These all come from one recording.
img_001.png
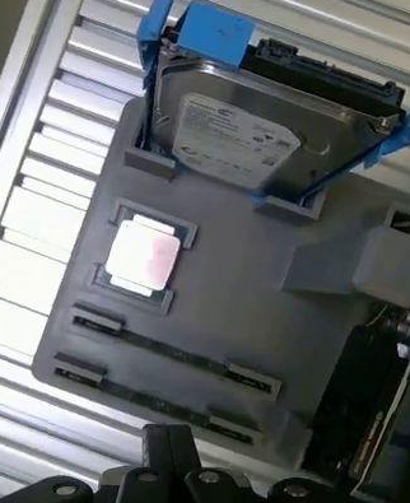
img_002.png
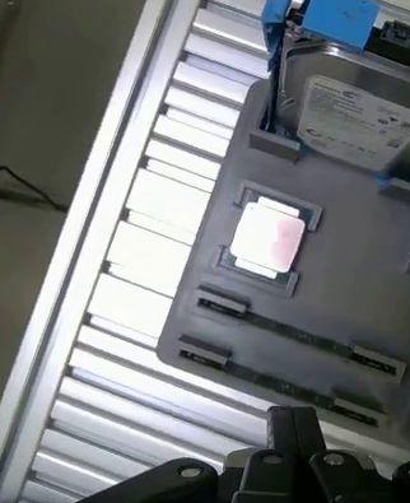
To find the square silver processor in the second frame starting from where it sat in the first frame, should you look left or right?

Right

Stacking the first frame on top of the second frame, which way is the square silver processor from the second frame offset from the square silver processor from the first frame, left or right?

Right

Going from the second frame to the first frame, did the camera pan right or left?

Right

